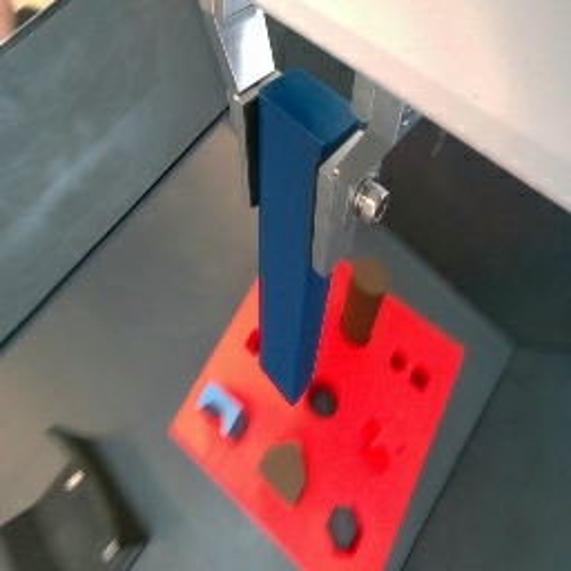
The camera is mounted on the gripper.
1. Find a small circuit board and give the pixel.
Not in frame.
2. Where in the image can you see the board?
x=424, y=424
